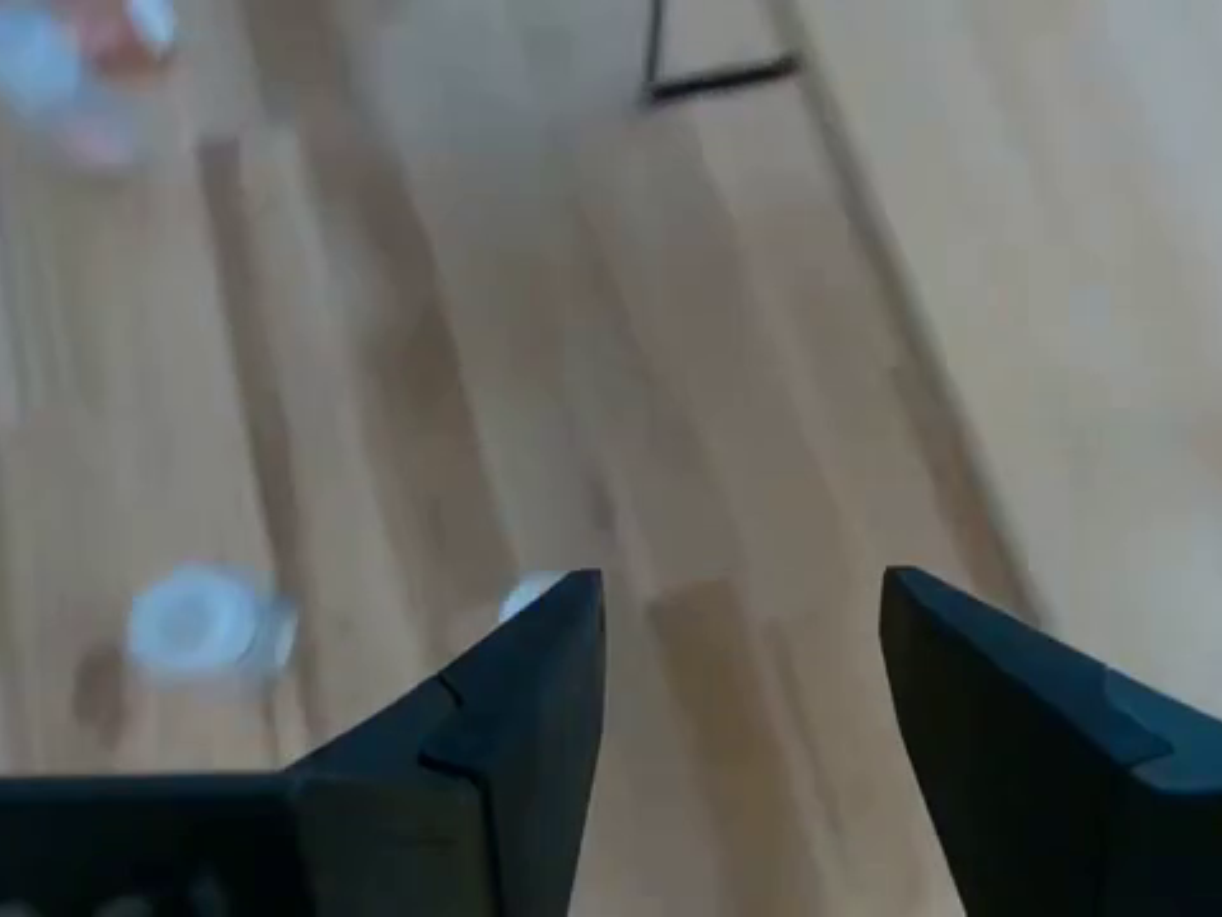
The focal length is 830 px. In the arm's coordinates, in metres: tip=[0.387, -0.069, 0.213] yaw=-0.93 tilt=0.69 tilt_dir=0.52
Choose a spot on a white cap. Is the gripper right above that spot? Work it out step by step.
White cap: pixel (199, 612)
Spot straight below the gripper: (651, 691)
Gap right in the image ≈ -0.170 m
Gap up in the image ≈ 0.027 m
Image right, in the arm's axes = (cos(yaw), sin(yaw)) = (cos(-0.93), sin(-0.93)) = (0.598, -0.802)
Image up, in the arm's axes = (-sin(yaw), cos(yaw)) = (0.802, 0.598)
Move = gap right * image right + gap up * image up = -0.170 * (0.598, -0.802) + 0.027 * (0.802, 0.598) = (-0.080, 0.152) m
Goal = tip + move = (0.387, -0.069) + (-0.080, 0.152) = (0.307, 0.083) m
Length of the move = sqrt((-0.080)^2 + 0.152^2) = 0.172 m
Lined up (within 0.02 m)? 0.172 >= 0.02, so no
